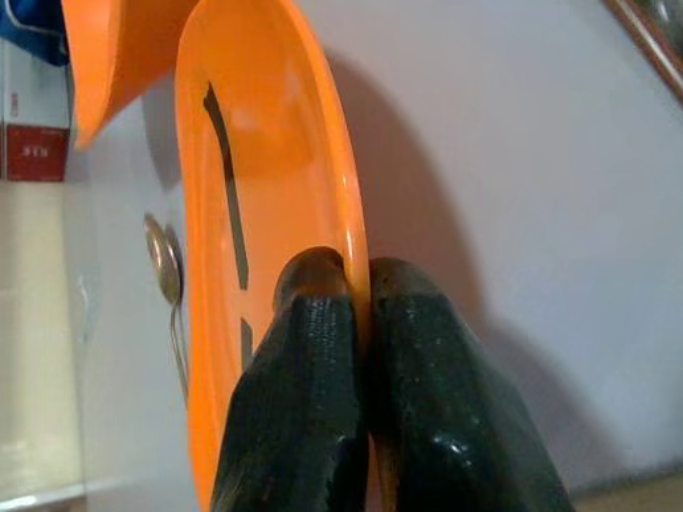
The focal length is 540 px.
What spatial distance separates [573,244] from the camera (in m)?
0.102

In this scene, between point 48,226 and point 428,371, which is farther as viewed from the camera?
point 48,226

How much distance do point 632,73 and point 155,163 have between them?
0.325m

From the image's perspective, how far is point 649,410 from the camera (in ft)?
0.302

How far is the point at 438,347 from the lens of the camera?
0.067 metres

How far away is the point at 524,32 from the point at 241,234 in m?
0.131

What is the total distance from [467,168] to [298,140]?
1.87 inches

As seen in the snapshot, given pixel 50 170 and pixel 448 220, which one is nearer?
pixel 448 220

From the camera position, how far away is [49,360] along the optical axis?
794 millimetres

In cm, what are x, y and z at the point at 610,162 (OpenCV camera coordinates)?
(4.7, -1.7, 9.5)

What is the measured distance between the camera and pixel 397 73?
141 millimetres

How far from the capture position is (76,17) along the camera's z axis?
0.329 m

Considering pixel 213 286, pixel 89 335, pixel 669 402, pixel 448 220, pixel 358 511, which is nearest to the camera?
pixel 358 511

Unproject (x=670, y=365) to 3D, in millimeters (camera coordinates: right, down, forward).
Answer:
(53, 18, 89)

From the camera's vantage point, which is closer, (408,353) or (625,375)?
(408,353)

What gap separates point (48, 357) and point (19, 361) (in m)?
0.039

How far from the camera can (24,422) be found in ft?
2.431

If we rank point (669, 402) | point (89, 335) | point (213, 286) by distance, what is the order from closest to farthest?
point (669, 402) < point (213, 286) < point (89, 335)

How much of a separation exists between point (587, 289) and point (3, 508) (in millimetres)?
819

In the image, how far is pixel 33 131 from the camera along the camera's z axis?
31.65 inches

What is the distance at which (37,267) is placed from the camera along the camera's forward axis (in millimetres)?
838

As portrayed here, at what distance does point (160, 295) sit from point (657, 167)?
31.8 cm

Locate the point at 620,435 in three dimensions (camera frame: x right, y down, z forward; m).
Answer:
(0.048, 0.031, 0.096)
